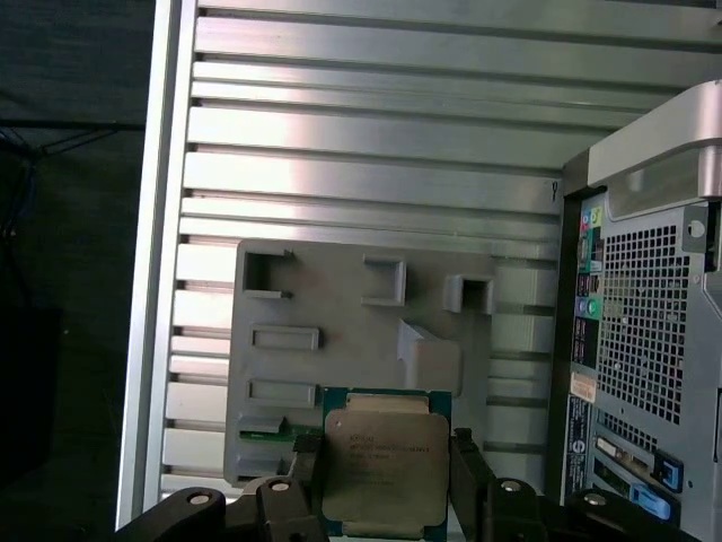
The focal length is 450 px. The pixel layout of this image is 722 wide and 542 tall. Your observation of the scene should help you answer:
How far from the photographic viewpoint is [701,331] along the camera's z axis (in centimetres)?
22.8

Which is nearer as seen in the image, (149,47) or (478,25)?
(478,25)

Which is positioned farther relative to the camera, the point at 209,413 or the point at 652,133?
the point at 209,413

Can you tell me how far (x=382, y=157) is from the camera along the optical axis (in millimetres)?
387

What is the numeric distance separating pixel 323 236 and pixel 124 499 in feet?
0.938

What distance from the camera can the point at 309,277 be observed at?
0.379m

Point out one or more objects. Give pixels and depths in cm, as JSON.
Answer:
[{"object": "cpu", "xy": [380, 465], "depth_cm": 15.2}]

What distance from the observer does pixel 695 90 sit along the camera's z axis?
0.736 feet

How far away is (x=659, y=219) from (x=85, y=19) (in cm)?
154.9

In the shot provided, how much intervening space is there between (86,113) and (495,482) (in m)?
1.488

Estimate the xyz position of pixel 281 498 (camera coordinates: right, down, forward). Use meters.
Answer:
(-0.018, 0.051, 0.102)

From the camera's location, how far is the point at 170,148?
392 mm

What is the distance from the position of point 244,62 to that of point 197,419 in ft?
1.026

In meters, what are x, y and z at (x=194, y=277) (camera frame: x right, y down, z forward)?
(-0.142, 0.001, 0.387)

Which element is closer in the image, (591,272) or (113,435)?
(591,272)

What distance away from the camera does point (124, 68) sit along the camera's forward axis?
1.258 meters

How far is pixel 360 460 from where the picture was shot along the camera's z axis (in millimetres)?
152

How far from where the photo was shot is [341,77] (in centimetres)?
38.8
